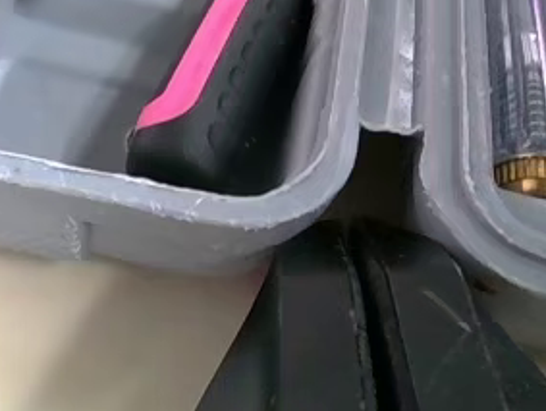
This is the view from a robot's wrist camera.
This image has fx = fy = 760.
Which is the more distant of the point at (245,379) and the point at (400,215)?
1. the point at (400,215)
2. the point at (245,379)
1
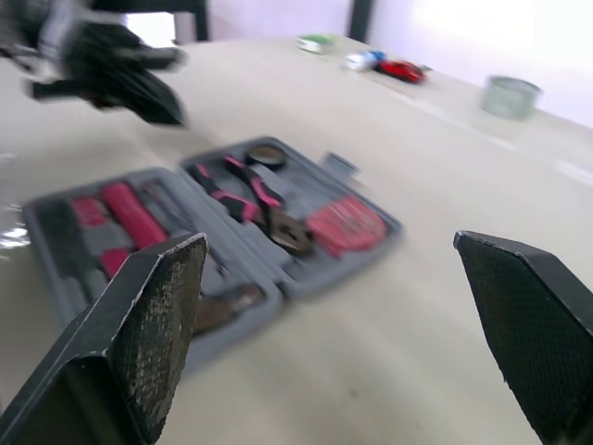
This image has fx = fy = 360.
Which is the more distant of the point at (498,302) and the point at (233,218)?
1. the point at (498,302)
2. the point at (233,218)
2
